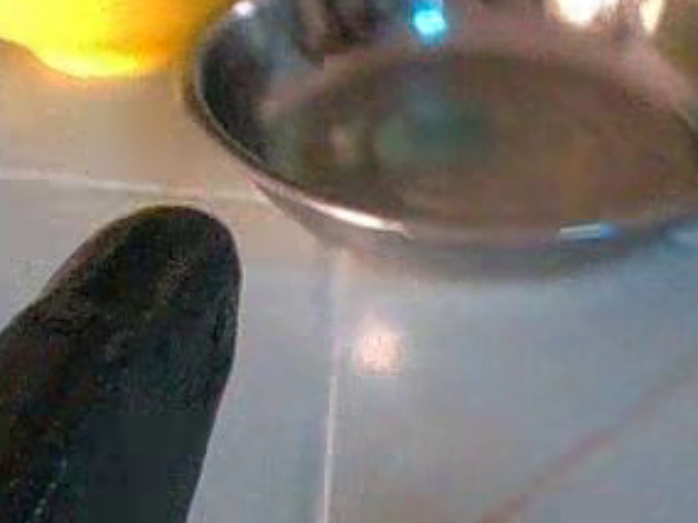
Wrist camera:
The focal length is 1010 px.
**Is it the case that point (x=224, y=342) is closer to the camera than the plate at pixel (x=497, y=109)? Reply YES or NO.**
YES

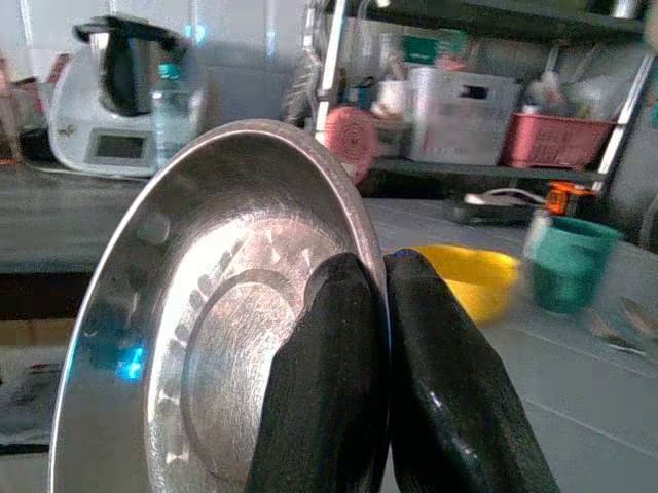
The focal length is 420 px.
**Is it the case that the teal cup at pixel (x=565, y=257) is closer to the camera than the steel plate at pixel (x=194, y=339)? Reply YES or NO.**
NO

